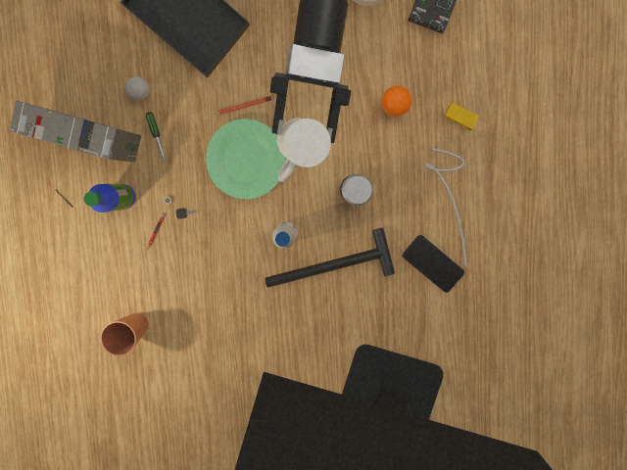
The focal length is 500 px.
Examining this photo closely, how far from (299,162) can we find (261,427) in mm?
446

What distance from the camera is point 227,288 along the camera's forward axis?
118.4 cm

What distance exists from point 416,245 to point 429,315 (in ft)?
0.573

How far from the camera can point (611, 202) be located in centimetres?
115.2

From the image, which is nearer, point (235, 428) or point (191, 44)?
point (191, 44)

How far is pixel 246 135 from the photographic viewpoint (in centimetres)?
114.0

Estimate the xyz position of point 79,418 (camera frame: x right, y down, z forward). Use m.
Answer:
(-0.576, 0.453, 1.223)

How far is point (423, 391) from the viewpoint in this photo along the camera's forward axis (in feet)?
3.920

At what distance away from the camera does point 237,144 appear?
45.05 inches

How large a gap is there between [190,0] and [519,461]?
120.4 cm

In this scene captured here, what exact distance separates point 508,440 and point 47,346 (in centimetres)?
114.8

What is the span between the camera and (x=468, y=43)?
44.04 inches

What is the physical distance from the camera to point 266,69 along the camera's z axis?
1.130 meters

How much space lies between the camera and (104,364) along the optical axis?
1.208m

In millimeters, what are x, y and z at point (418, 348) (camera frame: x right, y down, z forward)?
(253, 272, 1194)

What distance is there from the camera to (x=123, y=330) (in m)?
1.178

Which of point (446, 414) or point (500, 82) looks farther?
point (446, 414)

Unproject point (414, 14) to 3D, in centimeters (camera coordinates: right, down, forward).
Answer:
(22.2, -48.4, 108.7)

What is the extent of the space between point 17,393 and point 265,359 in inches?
24.35

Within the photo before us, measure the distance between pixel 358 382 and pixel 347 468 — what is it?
41.4 cm
